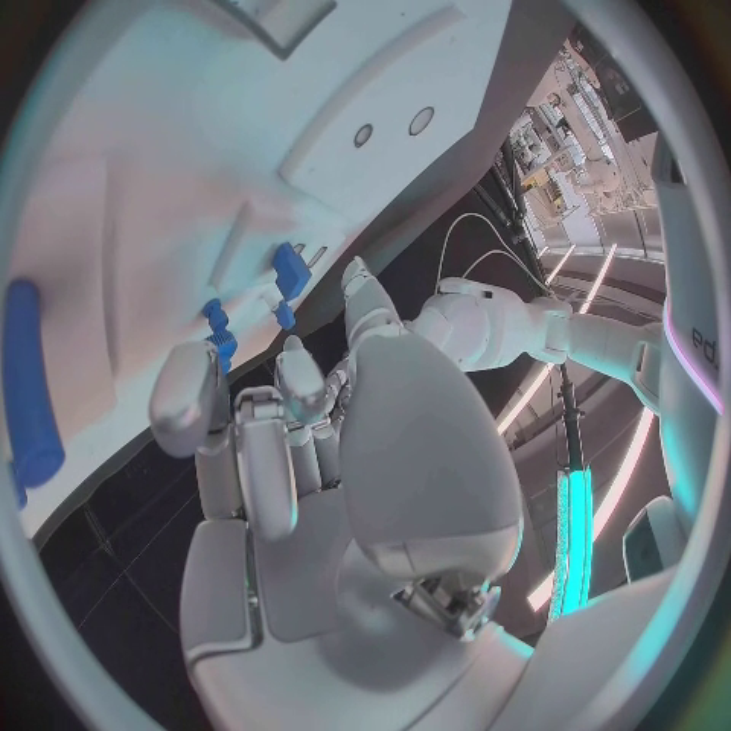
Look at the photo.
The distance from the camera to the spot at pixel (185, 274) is 0.077 m.
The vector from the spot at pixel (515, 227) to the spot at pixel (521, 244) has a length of 0.066 m.
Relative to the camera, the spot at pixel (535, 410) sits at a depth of 2.494 m.
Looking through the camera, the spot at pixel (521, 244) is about 0.522 m away.
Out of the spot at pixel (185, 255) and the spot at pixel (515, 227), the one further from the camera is the spot at pixel (515, 227).
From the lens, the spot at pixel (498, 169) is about 0.476 m away.
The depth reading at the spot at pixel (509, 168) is 0.416 m.
